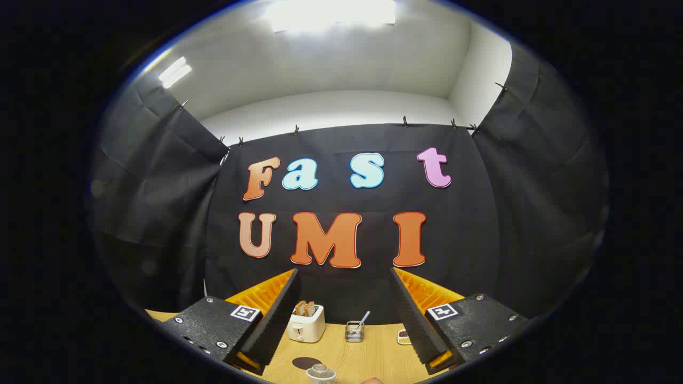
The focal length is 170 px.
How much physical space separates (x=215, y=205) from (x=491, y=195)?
5.588ft

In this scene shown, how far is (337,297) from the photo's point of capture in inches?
25.78

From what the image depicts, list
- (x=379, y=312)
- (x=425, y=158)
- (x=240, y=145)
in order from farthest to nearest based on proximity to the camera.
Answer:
(x=240, y=145)
(x=425, y=158)
(x=379, y=312)

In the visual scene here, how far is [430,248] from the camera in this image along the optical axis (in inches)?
26.53

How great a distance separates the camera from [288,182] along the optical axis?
906 mm

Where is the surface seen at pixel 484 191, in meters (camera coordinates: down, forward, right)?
(-0.044, 0.716, 0.745)

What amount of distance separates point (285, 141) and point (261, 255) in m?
0.818

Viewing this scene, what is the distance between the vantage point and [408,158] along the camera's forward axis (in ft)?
2.784

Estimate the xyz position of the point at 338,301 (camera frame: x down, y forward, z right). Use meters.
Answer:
(0.518, 0.649, -0.030)

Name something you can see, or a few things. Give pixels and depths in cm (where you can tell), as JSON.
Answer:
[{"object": "dark round coaster", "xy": [305, 362]}, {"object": "wooden table", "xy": [368, 352]}, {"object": "cream toaster", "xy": [306, 324], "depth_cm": 44.9}, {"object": "wire holder", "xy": [354, 330]}]

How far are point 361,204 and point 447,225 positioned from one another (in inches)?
16.67

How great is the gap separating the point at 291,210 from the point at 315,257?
0.963 ft

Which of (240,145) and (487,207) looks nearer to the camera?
(487,207)

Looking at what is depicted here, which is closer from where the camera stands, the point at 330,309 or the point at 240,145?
the point at 330,309

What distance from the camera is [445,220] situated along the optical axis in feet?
2.320

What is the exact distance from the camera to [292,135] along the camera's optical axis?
3.501 ft

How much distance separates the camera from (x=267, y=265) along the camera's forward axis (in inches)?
29.88

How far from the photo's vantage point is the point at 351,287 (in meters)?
0.664
